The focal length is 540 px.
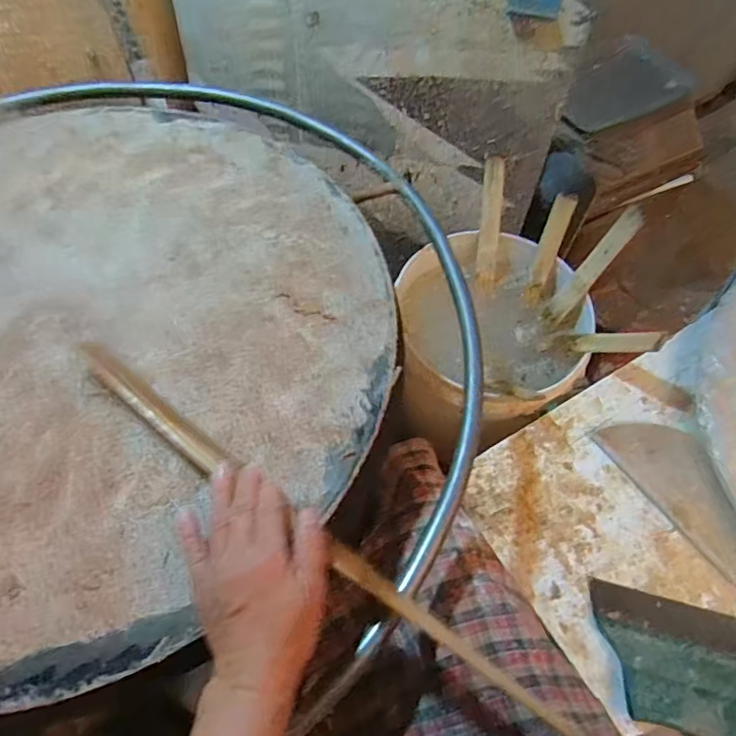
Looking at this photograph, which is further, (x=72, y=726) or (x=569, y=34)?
(x=72, y=726)

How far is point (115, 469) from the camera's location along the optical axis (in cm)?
45.3

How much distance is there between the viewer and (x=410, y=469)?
59.4 cm

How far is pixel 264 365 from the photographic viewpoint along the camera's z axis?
50.6 cm

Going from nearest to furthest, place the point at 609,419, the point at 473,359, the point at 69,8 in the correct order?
the point at 473,359 < the point at 609,419 < the point at 69,8

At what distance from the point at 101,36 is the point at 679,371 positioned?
97.3cm

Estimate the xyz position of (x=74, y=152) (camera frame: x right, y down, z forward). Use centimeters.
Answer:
(-35.0, -25.8, 64.4)

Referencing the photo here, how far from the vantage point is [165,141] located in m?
0.651

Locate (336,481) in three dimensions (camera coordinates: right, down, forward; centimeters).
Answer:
(-2.7, 9.6, 45.6)

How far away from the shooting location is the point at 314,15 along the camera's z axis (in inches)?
31.15

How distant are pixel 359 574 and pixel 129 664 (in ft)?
0.580

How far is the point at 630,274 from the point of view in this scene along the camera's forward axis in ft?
5.505

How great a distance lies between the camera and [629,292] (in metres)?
1.682

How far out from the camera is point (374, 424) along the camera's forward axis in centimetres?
48.1

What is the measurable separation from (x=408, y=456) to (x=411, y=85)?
1.906ft

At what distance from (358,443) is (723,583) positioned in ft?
1.497

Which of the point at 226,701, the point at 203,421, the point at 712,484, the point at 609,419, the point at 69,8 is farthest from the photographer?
the point at 69,8

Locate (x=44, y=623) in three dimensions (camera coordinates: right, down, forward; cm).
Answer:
(-24.0, 18.9, 40.0)

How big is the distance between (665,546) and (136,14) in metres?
1.029

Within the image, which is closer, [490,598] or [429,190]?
[490,598]

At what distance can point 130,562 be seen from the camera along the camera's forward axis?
42.1cm

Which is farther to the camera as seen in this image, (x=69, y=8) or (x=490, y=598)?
(x=69, y=8)

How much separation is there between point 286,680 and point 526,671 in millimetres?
216
